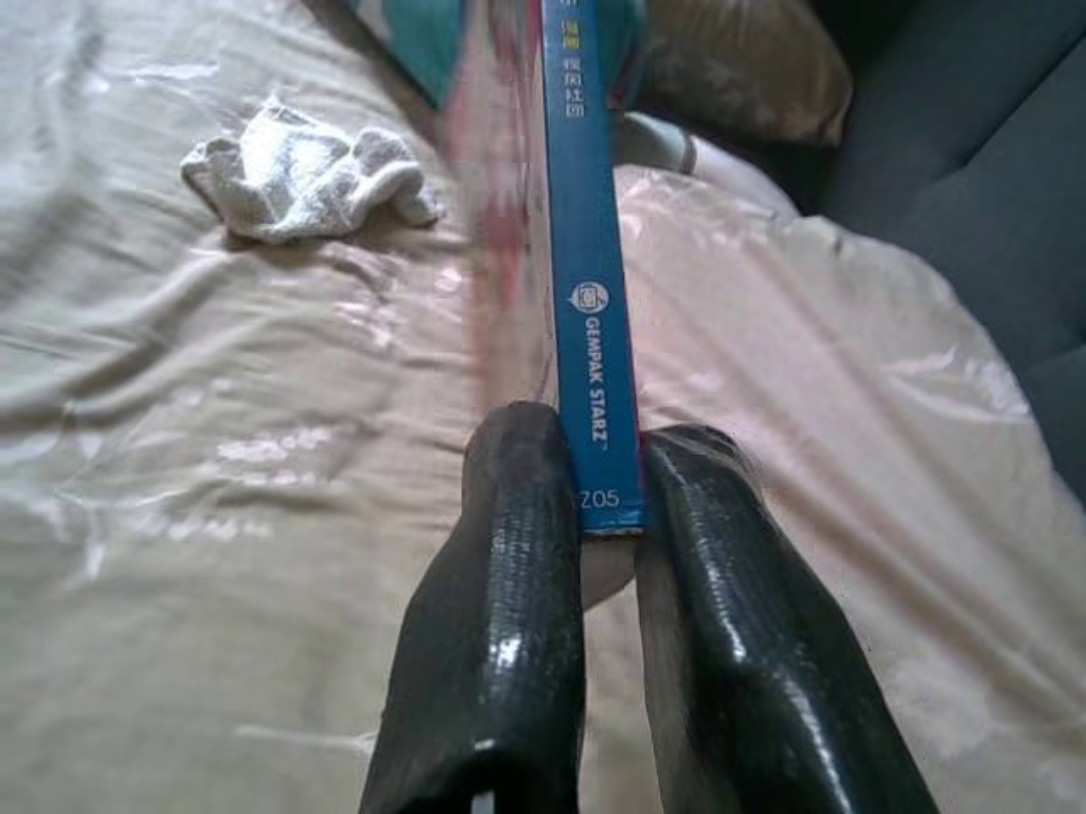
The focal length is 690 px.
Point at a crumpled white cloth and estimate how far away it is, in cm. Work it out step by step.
Pixel: (306, 175)
Endpoints: (184, 181), (413, 153)
Apparent span = √((413 - 184)² + (181 - 153)²) = 231 px
Actual span ≈ 17.8 cm
Distance = focal length · actual span / apparent span = 690 · 17.8 / 231 = 53.2 cm
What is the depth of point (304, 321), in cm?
48.1
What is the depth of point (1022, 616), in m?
0.38
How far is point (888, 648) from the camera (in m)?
0.34
